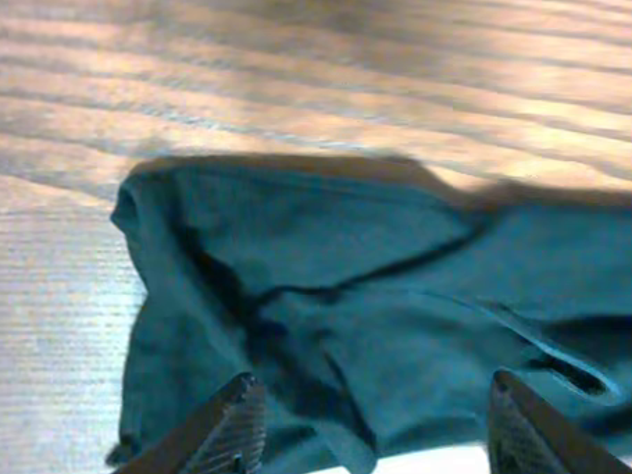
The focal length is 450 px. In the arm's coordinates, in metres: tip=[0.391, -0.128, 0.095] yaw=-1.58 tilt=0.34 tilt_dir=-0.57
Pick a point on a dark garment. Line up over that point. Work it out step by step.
Dark garment: at (343, 288)
Going straight down, the gripper lands at: (321, 274)
Error right in the picture: about 0.010 m
Error up in the picture: about -0.007 m
Picture right, in the arm's axes = (cos(yaw), sin(yaw)) = (cos(-1.58), sin(-1.58)) = (-0.009, -1.000)
Picture up, in the arm's axes = (-sin(yaw), cos(yaw)) = (1.000, -0.009)
Move = error right * picture right + error up * picture up = 0.010 * (-0.009, -1.000) + (-0.007) * (1.000, -0.009) = (-0.007, -0.010) m
New position = tip + move = (0.391, -0.128) + (-0.007, -0.010) = (0.384, -0.138) m
Length of the move = sqrt((-0.007)^2 + (-0.010)^2) = 0.012 m
Lined up before moving (within 0.02 m)? 0.012 < 0.02, so yes
